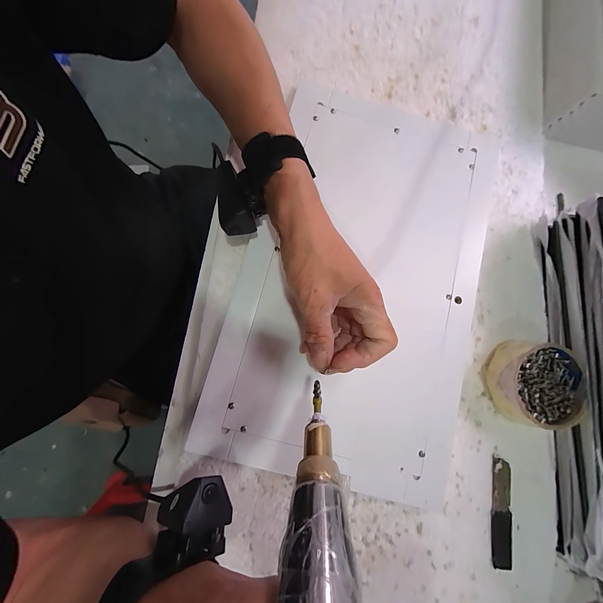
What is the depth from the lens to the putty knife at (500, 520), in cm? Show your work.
Edge pixels: (501, 457), (501, 569)
Physical size across the line of sight ≈ 11.3 cm
Size in the image = 569 − 457 = 112 px
Focal length ≈ 280 px
Depth = focal length × physical size / size in the image = 280 × 11.3 / 112 = 28.2 cm
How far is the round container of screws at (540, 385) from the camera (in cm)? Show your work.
Edge pixels: (481, 381), (585, 381)
Physical size across the line of sight ≈ 10.7 cm
Size in the image = 585 − 481 = 104 px
Depth = focal length × physical size / size in the image = 280 × 10.7 / 104 = 28.8 cm
